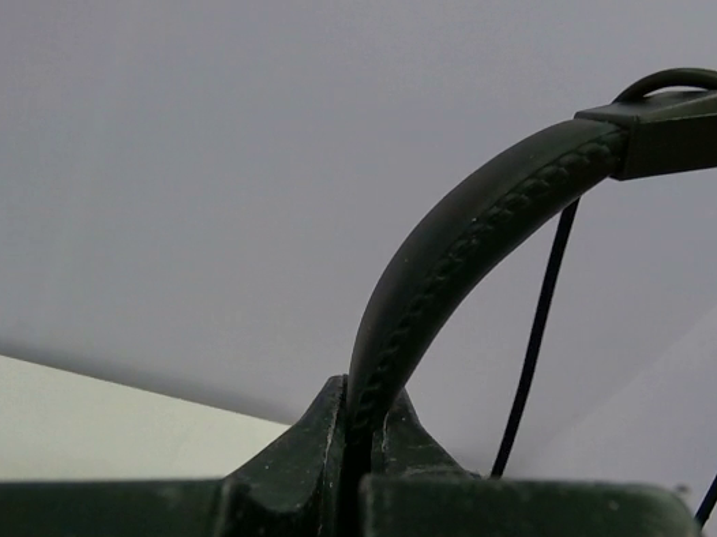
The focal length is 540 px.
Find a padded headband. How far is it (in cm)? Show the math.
Location: (543, 173)
Endpoints: (348, 381), (587, 120)
Size in the image = sqrt((587 - 348)^2 + (381 - 120)^2) = 354 px
Actual size: about 6.8 cm
Depth = focal length * actual size / size in the image = 540 * 6.8 / 354 = 10.4 cm
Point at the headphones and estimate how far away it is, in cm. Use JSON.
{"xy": [652, 132], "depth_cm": 9.6}
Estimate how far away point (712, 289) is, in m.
0.780
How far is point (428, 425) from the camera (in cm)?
89.0
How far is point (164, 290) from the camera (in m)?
0.632
